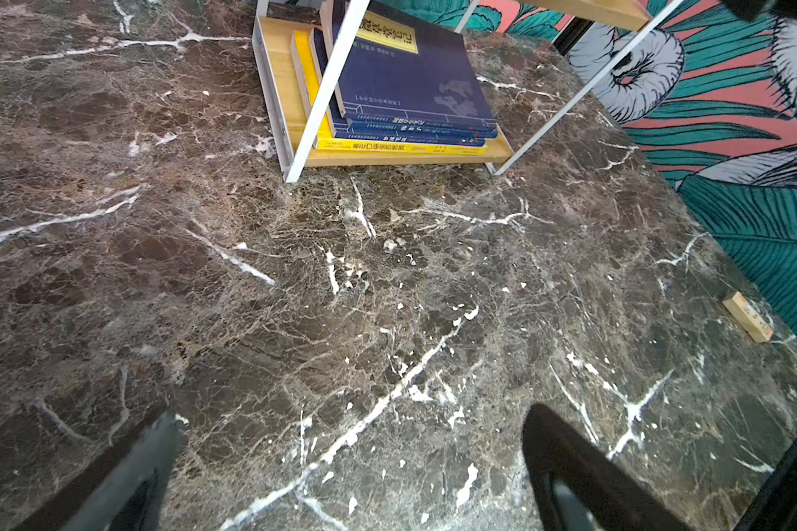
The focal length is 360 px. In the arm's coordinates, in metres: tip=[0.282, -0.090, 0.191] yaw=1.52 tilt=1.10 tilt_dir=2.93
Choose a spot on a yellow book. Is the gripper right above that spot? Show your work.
Yellow book: pixel (398, 147)
Going straight down, the gripper lands at: (257, 464)
Gap right in the picture ~ 0.103 m
Gap up in the picture ~ 0.260 m
Picture right, in the arm's axes = (cos(yaw), sin(yaw)) = (cos(1.52), sin(1.52)) = (0.051, 0.999)
Picture up, in the arm's axes = (-sin(yaw), cos(yaw)) = (-0.999, 0.051)
Move = gap right * picture right + gap up * picture up = 0.103 * (0.051, 0.999) + 0.260 * (-0.999, 0.051) = (-0.254, 0.116) m
Goal = tip + move = (0.282, -0.090) + (-0.254, 0.116) = (0.028, 0.026) m
Length of the move = sqrt((-0.254)**2 + 0.116**2) = 0.279 m
Lined up (within 0.02 m)? 0.279 >= 0.02, so no
